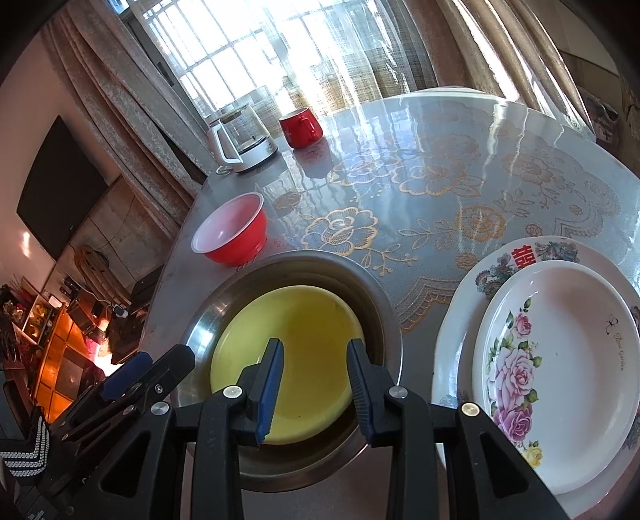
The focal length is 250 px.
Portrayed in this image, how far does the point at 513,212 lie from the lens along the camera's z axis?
0.636 ft

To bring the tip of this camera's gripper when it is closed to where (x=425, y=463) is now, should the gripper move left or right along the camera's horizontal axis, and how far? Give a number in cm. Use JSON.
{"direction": "right", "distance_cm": 2.7}

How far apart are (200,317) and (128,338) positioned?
4.604ft

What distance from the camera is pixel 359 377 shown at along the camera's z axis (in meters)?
0.09

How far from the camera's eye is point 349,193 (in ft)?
1.06

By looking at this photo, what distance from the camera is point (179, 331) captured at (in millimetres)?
285

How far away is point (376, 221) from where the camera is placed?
0.27 metres

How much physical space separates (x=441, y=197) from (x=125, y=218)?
1536mm

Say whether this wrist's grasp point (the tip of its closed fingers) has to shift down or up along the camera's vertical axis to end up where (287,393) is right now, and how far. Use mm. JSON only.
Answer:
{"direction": "down", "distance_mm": 51}

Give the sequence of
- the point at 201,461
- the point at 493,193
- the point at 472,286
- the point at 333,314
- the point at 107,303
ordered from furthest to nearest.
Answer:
the point at 107,303, the point at 493,193, the point at 333,314, the point at 472,286, the point at 201,461

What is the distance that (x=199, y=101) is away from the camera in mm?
947

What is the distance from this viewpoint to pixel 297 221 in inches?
12.84

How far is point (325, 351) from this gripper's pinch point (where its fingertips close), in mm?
51

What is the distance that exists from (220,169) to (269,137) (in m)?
0.22

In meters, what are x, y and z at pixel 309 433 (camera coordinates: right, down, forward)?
(-0.003, 0.085, 0.116)

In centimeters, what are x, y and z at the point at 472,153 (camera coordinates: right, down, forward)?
(24.1, -19.1, 28.2)

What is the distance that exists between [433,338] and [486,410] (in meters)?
0.08

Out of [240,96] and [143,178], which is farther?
[240,96]

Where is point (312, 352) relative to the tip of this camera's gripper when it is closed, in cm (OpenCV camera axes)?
(-0.3, 1.9, 5.2)

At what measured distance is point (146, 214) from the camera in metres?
1.11

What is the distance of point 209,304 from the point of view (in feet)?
0.66

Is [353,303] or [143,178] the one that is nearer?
[353,303]

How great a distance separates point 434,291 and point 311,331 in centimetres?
10.5

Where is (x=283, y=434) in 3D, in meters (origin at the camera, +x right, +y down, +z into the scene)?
(-0.018, 0.090, 0.121)

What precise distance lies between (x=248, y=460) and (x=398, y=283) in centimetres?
17.9

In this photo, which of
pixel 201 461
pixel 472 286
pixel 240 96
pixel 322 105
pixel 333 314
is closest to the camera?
pixel 201 461

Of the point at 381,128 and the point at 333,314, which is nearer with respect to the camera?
the point at 333,314
